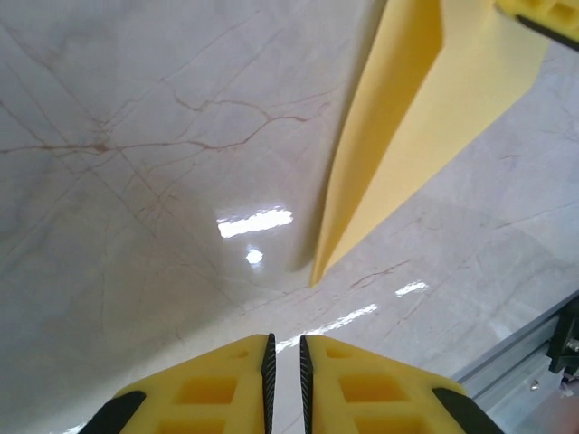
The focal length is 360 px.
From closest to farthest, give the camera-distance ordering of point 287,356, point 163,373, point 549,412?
point 163,373, point 287,356, point 549,412

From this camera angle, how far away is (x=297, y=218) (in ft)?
0.355

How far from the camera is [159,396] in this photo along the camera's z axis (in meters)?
0.061

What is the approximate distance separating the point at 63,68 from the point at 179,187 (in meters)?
0.033

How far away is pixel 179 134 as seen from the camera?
81 millimetres

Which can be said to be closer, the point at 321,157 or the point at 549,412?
the point at 321,157

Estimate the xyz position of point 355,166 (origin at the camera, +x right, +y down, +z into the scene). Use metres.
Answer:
(0.023, -0.016, 0.114)

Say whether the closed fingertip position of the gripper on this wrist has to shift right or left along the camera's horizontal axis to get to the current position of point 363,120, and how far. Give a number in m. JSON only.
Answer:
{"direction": "right", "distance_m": 0.024}

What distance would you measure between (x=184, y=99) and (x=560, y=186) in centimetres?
23.3

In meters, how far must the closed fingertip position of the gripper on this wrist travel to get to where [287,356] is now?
0.036

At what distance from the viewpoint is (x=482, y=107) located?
0.469ft

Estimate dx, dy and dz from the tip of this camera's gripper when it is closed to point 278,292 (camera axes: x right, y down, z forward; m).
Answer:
(-0.003, -0.011, 0.021)

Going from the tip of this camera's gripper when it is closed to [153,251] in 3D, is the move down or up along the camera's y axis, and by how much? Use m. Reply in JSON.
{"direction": "up", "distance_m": 0.027}

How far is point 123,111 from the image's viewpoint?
0.240 ft

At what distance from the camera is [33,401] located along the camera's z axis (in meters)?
0.082

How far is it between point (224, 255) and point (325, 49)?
62 mm

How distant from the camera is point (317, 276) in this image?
0.121m

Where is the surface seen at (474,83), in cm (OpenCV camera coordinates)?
(7.3, -5.2, 13.5)

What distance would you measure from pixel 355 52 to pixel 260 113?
0.035 m

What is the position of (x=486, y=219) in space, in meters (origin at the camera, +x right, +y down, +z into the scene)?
(0.100, 0.001, 0.175)

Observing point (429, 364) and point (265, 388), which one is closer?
point (265, 388)

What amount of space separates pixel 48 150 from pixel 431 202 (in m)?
0.130

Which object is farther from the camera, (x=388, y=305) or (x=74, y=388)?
(x=388, y=305)

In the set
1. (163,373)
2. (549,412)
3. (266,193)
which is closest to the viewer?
(163,373)

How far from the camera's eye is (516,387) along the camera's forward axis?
29.0 cm

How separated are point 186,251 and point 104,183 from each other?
0.086ft

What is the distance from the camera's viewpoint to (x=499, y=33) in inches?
5.23
